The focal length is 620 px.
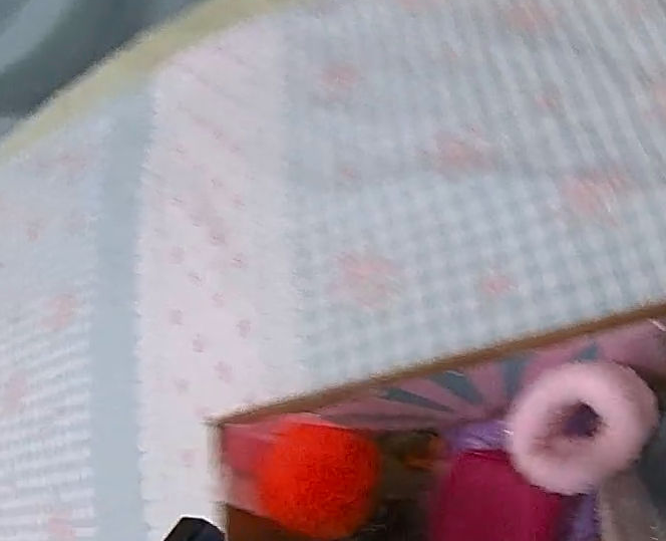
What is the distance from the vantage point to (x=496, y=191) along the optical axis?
0.42 meters

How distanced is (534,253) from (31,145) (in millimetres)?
702

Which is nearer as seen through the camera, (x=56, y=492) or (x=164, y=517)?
(x=164, y=517)

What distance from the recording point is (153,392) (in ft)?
1.62

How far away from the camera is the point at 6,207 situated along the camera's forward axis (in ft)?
2.43

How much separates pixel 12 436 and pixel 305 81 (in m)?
0.46

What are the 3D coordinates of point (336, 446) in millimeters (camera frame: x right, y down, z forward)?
(0, 92, 319)

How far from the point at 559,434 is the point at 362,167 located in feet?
0.92

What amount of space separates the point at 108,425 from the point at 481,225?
0.36 metres

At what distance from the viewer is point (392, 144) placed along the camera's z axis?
478mm

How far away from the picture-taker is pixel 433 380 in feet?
0.97

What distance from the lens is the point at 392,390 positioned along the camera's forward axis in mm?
299

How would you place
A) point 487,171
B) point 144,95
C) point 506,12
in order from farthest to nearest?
point 144,95 > point 506,12 > point 487,171

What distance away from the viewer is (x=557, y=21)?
46.0 cm

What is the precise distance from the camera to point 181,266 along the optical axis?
0.53m

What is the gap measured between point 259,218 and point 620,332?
327mm

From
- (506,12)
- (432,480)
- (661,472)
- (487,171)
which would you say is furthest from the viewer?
(506,12)

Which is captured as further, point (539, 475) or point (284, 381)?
point (284, 381)

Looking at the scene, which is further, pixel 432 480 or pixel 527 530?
pixel 432 480

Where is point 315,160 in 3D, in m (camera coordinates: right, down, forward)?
(-0.017, -0.091, 0.509)

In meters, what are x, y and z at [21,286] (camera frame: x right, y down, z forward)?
(-0.368, 0.007, 0.653)

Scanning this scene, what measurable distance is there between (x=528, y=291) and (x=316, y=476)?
17.6cm

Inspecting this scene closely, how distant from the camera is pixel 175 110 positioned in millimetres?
633
